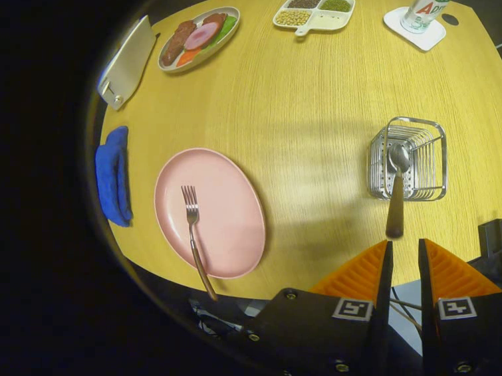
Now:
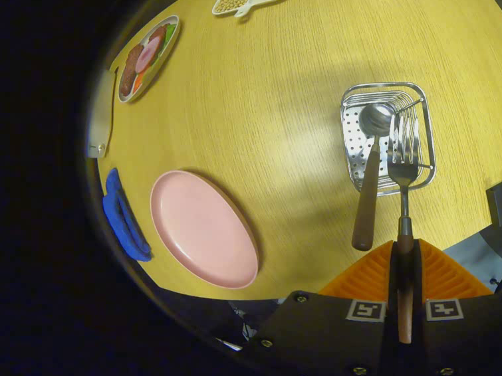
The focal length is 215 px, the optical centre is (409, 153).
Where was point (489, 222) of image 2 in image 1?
[478, 254]
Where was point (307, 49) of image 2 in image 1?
[351, 83]
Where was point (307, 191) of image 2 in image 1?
[327, 200]
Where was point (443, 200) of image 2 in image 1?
[441, 229]
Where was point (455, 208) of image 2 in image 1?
[449, 236]
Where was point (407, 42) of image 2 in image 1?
[429, 93]
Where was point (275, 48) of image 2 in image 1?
[324, 75]
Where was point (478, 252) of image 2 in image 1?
hidden
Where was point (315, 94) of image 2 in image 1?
[352, 122]
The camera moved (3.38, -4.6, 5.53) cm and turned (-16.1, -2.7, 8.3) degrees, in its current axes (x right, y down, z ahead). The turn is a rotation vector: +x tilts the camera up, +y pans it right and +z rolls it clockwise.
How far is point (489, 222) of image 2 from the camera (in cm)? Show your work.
In image 1: (478, 254)
Lens distortion: too large to triangulate
Depth by eye: about 34.9 cm
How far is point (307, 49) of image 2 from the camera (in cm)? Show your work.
In image 1: (351, 83)
Lens distortion: too large to triangulate
Depth by eye: about 24.8 cm
